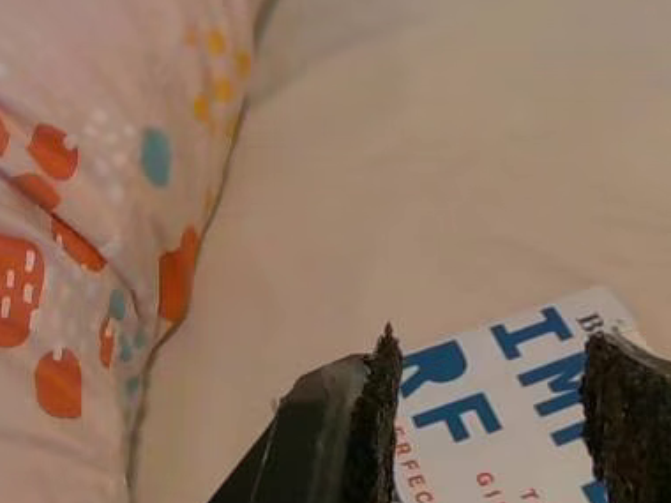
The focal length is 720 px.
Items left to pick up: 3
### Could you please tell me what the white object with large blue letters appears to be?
A book or booklet

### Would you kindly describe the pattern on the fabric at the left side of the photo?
It has orange, teal, yellow and white blotches and spots on a pale pinkish background.

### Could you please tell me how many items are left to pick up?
3 items

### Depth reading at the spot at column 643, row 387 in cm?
8.2 cm

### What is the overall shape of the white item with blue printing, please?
Flat and rectangular

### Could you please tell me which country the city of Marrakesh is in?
Marrakesh is in Morocco.

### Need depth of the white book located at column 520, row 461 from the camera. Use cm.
32.5 cm

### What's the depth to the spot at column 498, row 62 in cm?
53.6 cm

